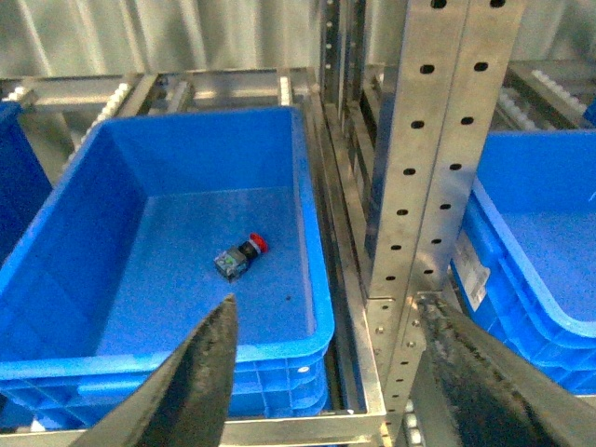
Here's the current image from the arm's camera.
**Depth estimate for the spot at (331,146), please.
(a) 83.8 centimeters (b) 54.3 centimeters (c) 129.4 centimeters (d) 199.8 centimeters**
(a)

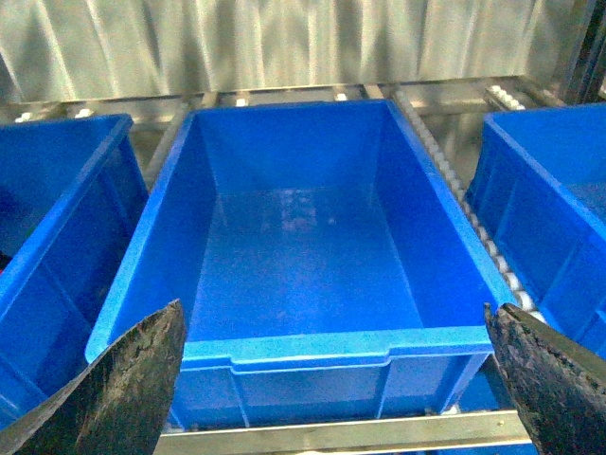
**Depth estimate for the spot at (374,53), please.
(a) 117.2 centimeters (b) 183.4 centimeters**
(a)

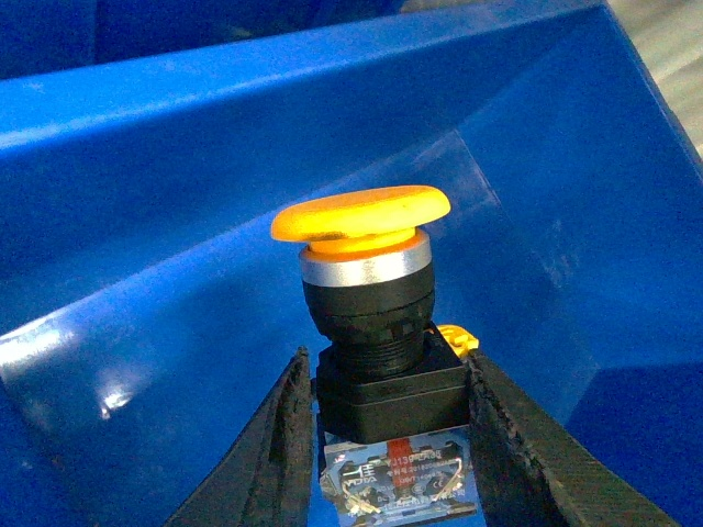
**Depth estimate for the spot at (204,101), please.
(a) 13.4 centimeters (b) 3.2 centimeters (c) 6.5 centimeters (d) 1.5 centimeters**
(a)

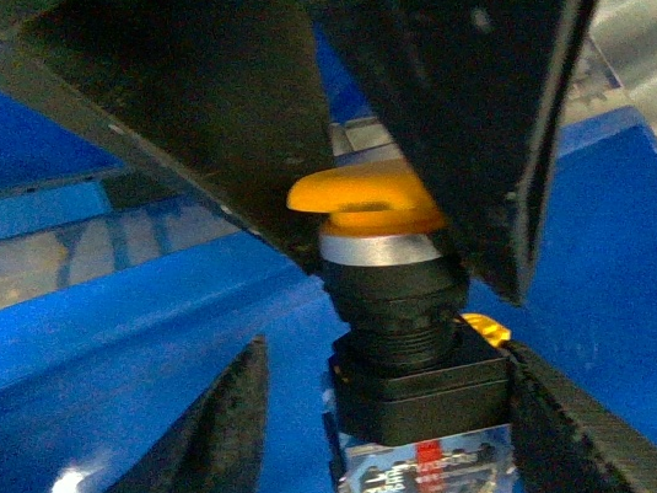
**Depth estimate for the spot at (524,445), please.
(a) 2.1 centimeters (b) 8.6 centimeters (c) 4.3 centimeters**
(b)

